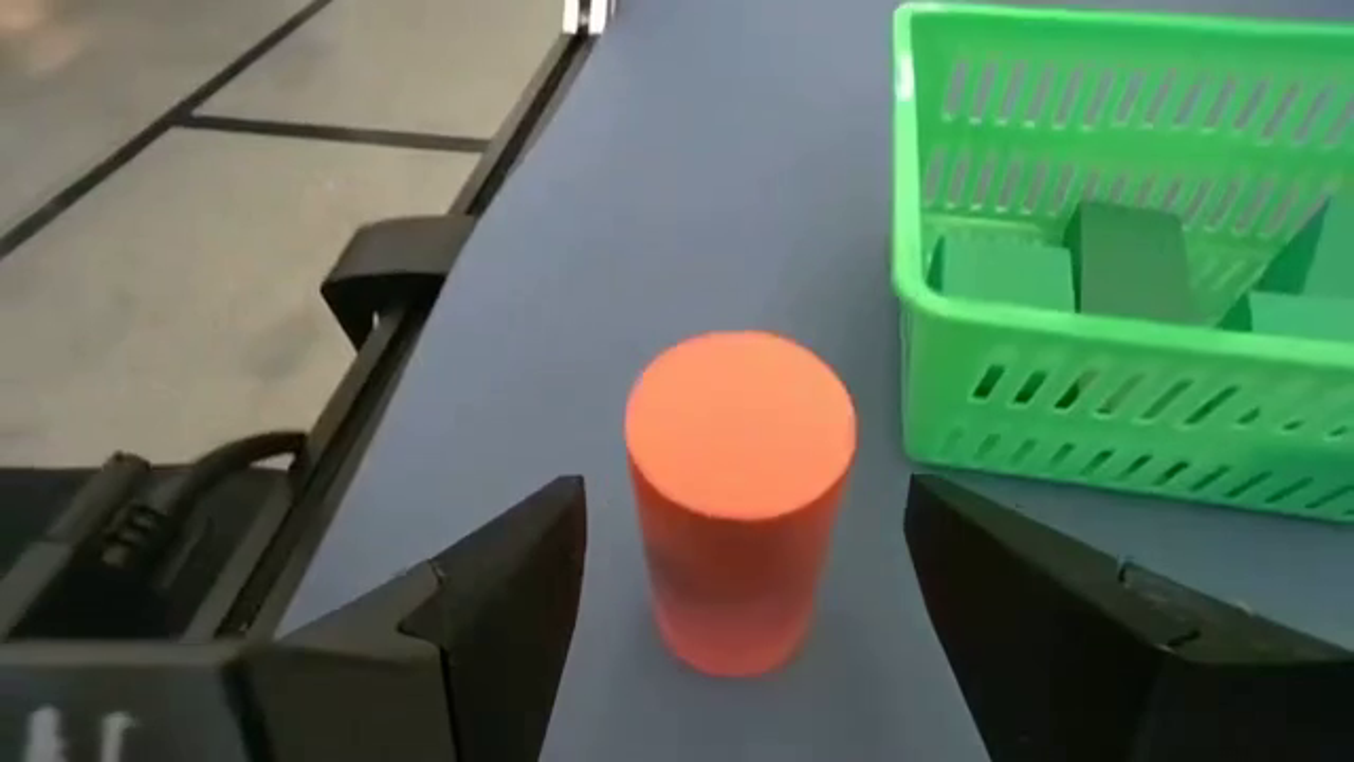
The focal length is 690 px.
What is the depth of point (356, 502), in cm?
14.9
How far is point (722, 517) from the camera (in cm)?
7.8
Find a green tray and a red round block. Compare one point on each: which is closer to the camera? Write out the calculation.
Green tray: pixel (1143, 354), depth ≈ 10.1 cm
Red round block: pixel (743, 492), depth ≈ 7.9 cm
Comparison: 7.9 < 10.1
Closer to the camera: red round block
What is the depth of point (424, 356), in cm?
17.5
